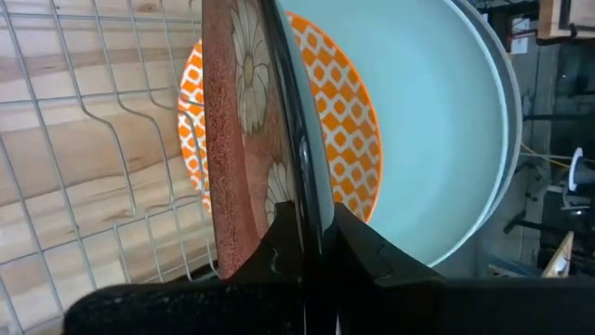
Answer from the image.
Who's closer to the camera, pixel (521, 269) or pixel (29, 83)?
Pixel (29, 83)

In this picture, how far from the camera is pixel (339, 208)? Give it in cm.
9.9 centimetres

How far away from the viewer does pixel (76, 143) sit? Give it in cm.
26.1 centimetres

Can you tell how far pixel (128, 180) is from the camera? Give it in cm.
29.0 centimetres

